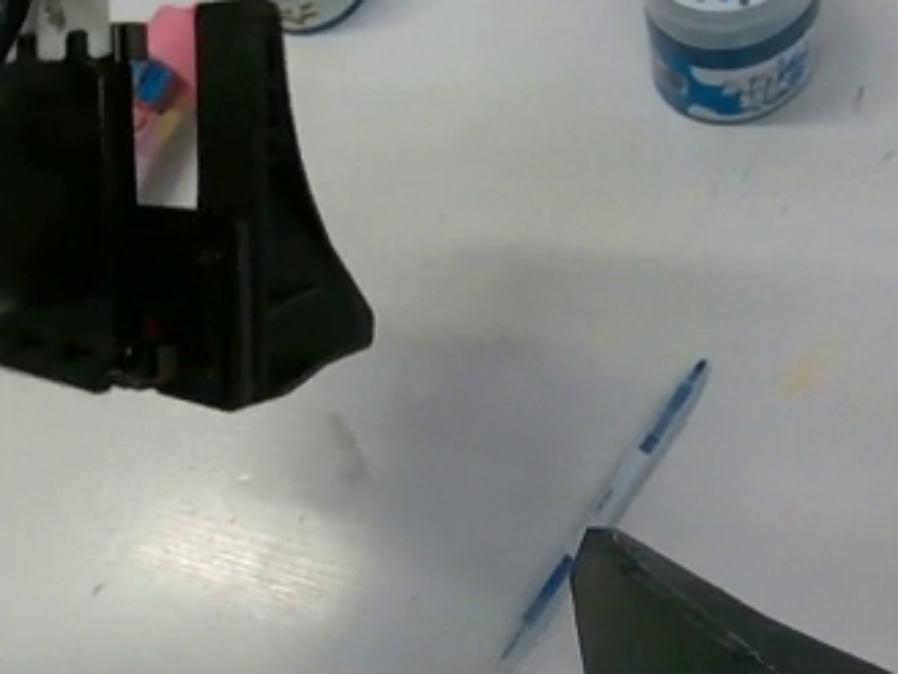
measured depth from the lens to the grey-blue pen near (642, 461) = 409 mm
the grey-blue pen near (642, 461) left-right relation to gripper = Right
